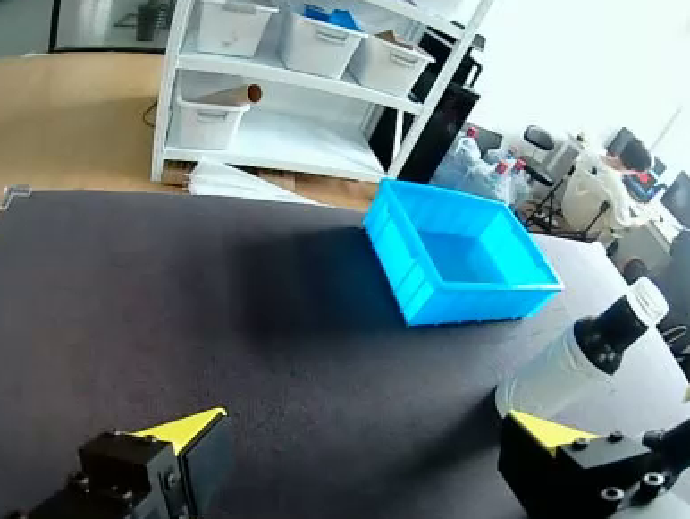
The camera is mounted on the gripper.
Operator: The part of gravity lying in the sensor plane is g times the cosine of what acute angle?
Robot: ~40 degrees
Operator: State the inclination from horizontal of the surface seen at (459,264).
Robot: ~0 degrees
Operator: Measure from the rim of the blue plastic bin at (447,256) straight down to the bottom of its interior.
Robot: ~0.07m
